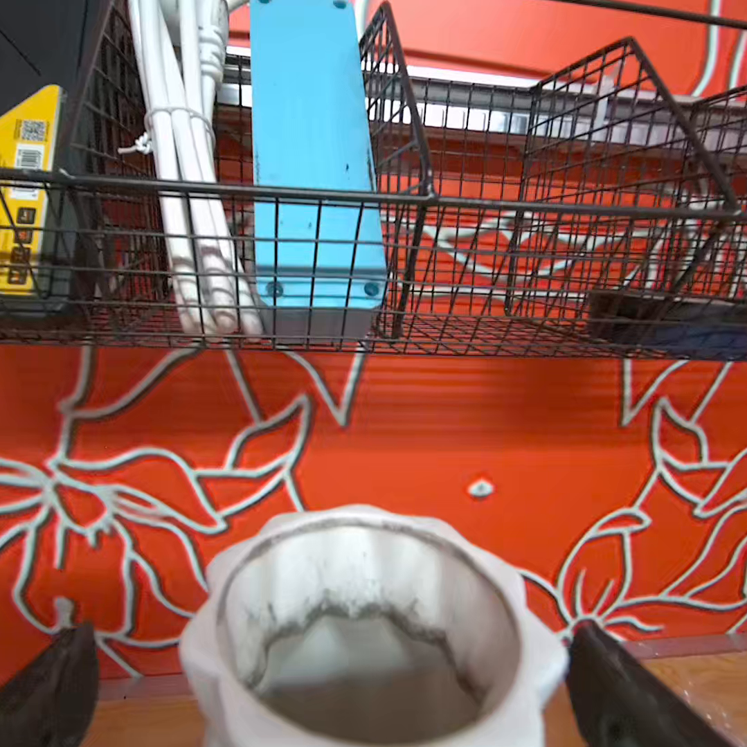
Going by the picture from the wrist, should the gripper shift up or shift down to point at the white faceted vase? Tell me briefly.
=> Down, in its own frame.
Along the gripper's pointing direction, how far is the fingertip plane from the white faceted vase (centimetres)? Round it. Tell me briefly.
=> 1 centimeter ahead.
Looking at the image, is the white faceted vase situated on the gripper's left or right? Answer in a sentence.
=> The answer is right.
